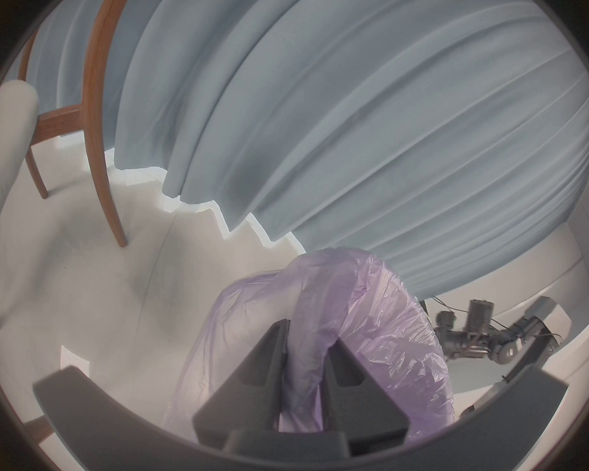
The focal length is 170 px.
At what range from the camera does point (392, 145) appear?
358 millimetres

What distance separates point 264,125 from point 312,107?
0.449ft

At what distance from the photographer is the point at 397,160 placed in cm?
47.3

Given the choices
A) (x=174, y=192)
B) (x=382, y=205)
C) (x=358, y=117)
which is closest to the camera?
(x=358, y=117)

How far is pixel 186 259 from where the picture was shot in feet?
1.51

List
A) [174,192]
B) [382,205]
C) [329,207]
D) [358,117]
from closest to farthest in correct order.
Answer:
1. [358,117]
2. [174,192]
3. [382,205]
4. [329,207]

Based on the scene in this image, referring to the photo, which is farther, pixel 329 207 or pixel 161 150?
pixel 329 207

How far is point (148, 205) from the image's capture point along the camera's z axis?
0.43m

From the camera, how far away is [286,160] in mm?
366

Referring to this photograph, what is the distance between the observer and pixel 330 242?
72.0 centimetres

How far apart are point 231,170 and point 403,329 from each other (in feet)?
1.83

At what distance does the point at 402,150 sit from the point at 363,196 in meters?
0.23

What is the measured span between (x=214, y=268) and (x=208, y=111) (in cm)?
44.2

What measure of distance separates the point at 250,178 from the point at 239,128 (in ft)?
0.47

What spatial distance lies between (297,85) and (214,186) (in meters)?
0.39

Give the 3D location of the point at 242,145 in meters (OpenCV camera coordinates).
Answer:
(-0.144, -0.249, 0.416)

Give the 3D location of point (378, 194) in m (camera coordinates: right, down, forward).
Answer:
(0.298, -0.146, 0.544)

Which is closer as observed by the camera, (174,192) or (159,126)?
(159,126)

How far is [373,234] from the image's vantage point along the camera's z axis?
72.4 centimetres

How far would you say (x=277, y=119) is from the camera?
367 millimetres

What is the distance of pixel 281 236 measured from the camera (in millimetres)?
688

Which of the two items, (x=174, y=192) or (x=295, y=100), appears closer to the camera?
(x=295, y=100)

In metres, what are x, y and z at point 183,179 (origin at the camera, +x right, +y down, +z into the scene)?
(-0.327, -0.166, 0.424)
